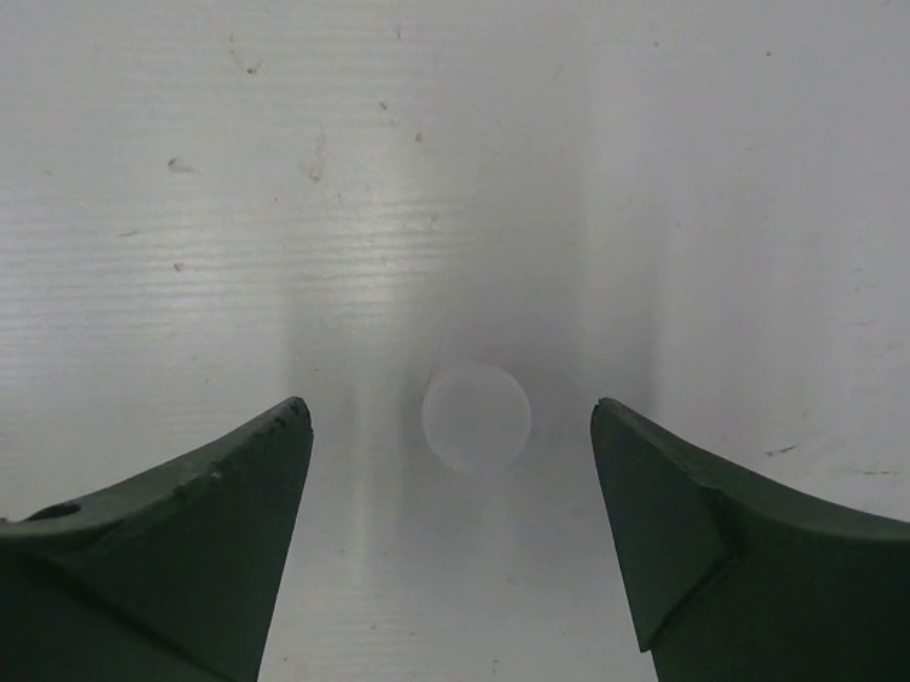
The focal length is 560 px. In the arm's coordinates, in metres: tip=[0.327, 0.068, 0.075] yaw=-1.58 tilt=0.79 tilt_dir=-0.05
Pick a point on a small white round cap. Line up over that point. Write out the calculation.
Small white round cap: at (477, 417)
Spot straight below the gripper: (447, 378)
Offset right in the image ≈ 0.011 m
Offset up in the image ≈ -0.015 m
Image right, in the arm's axes = (cos(yaw), sin(yaw)) = (cos(-1.58), sin(-1.58)) = (-0.009, -1.000)
Image up, in the arm's axes = (-sin(yaw), cos(yaw)) = (1.000, -0.009)
Move = offset right × image right + offset up × image up = 0.011 × (-0.009, -1.000) + (-0.015) × (1.000, -0.009) = (-0.015, -0.011) m
New position = tip + move = (0.327, 0.068) + (-0.015, -0.011) = (0.312, 0.057) m
Distance to move = √((-0.015)² + (-0.011)²) = 0.019 m
Lined up before moving (within 0.02 m)? 0.019 < 0.02, so yes
